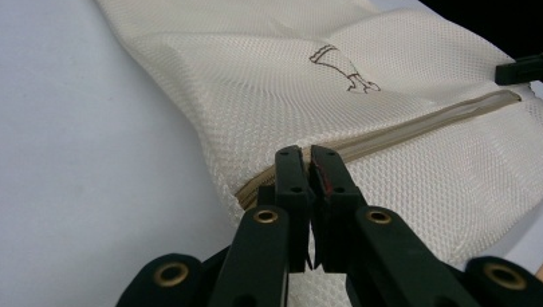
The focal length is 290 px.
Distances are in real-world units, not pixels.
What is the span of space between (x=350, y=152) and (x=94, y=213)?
0.15 meters

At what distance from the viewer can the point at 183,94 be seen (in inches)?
7.80

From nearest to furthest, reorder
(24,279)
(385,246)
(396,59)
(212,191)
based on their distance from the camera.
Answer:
(385,246), (24,279), (212,191), (396,59)

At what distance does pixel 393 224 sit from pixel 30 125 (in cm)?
22.4

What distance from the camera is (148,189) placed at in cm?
18.2

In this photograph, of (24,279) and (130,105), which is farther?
(130,105)

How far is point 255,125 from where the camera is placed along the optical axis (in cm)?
17.6

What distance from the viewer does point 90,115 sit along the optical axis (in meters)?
0.20

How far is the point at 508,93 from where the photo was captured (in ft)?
1.03

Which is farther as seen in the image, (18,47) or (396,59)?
(396,59)

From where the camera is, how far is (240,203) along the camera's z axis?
13.1 centimetres

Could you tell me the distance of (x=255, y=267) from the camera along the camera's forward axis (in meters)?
0.06

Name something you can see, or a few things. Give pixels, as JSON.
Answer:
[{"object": "cream mesh bag", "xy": [341, 119]}, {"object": "zipper", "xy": [421, 121]}]

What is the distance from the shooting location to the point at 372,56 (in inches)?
13.00

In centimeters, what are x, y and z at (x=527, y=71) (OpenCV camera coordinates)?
(28.0, -8.9, 31.1)

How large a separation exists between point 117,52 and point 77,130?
0.302ft

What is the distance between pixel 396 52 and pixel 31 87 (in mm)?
348

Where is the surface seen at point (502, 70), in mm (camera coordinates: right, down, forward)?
(258, -93, 319)
